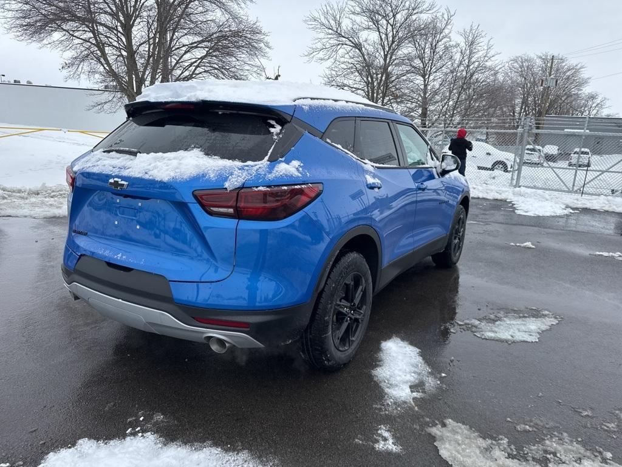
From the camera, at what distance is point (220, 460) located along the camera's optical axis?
217 centimetres

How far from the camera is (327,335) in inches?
108

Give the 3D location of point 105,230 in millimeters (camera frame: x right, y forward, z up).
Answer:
(-1217, 2576, 20)

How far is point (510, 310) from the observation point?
435 cm

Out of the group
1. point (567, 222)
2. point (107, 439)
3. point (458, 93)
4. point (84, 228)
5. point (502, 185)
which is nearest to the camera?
point (107, 439)

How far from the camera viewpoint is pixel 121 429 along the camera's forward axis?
7.76 feet

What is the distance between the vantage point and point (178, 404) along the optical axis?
8.57 ft

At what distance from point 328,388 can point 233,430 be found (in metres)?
0.70

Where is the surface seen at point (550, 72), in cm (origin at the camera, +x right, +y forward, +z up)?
(2908, 5284, 1957)

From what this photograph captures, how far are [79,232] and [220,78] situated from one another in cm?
1441

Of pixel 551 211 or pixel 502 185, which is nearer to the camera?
pixel 551 211

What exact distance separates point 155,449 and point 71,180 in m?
1.78

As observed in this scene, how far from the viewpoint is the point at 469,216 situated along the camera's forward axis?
965cm

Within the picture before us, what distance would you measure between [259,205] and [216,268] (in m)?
0.40

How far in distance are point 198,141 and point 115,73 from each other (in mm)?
14726

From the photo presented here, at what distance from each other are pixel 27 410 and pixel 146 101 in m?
1.98

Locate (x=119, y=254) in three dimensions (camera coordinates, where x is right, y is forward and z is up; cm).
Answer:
(-108, 247, -12)

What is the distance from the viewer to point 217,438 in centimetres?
233

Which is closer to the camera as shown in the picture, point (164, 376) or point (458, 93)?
point (164, 376)

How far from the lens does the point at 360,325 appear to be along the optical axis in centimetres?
319

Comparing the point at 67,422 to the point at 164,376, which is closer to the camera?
the point at 67,422

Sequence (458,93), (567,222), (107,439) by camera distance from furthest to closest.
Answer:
(458,93), (567,222), (107,439)

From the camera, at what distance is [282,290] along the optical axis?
2346 mm
